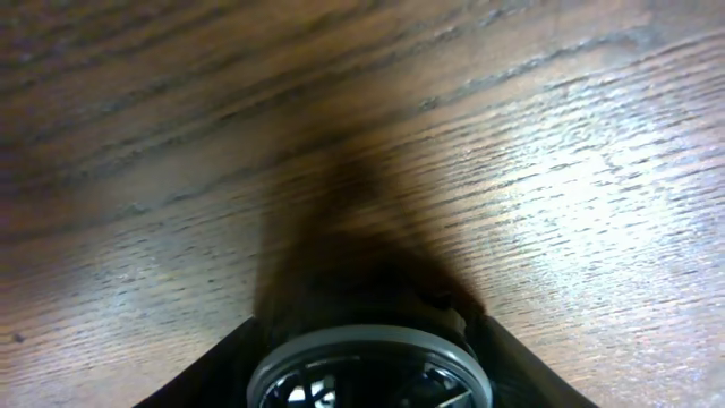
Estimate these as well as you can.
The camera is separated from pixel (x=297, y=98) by 3 in.
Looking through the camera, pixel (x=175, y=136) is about 3 in away.
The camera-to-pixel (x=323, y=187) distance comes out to 3 in.
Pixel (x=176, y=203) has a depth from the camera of 3 in.
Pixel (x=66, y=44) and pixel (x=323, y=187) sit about 2 in from each other.
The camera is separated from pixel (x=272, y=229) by 3 in.
